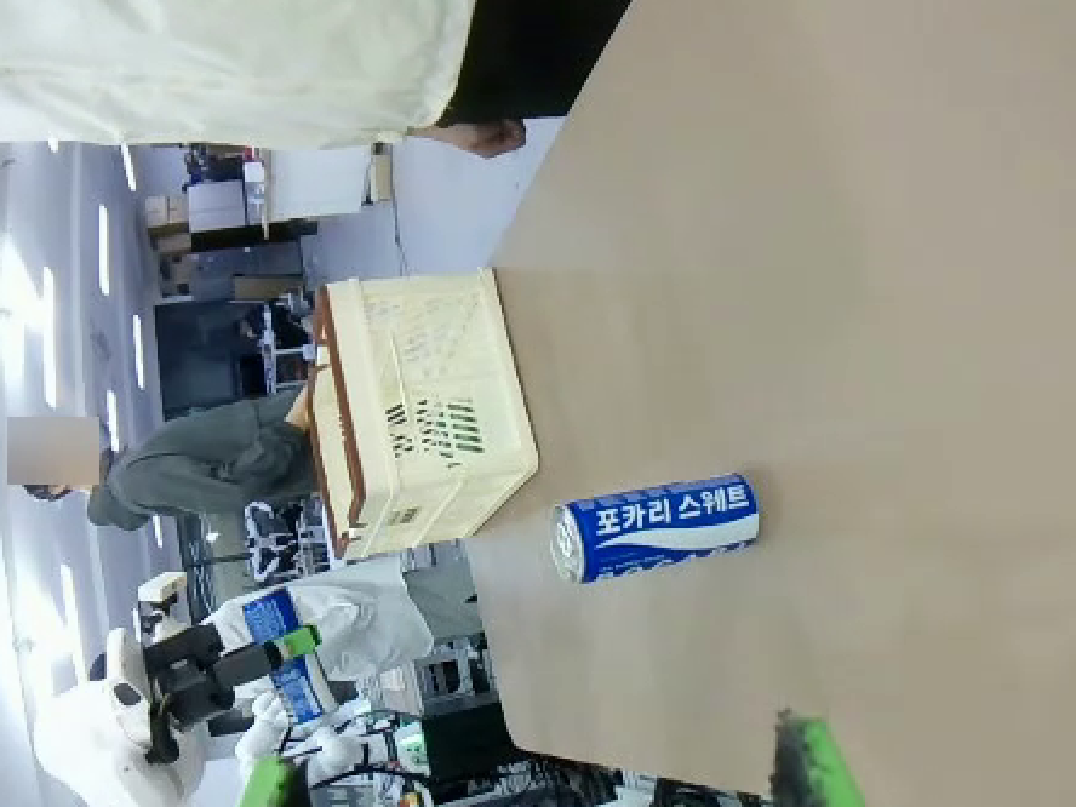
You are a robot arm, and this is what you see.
depth reading for the basket = 916 mm.
the blue can camera distance = 541 mm.
breadth of the blue can = 48 mm.
the blue can maximum length = 139 mm.
direct distance the basket @ (422, 437)–the blue can @ (621, 534) = 429 mm.
